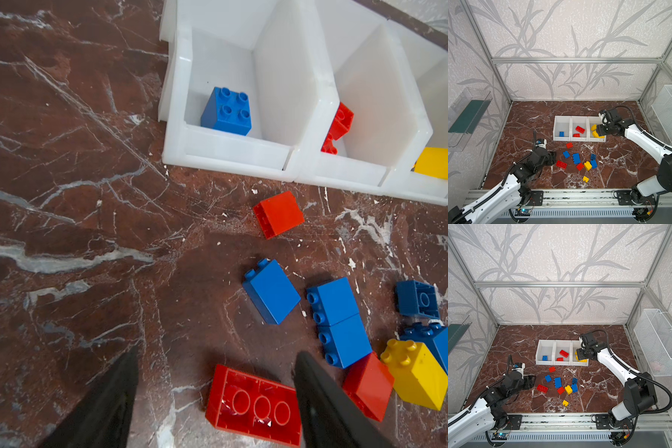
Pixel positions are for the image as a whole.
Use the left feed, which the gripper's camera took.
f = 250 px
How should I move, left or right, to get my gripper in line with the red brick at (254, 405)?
Right.
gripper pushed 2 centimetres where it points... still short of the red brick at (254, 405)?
Yes.
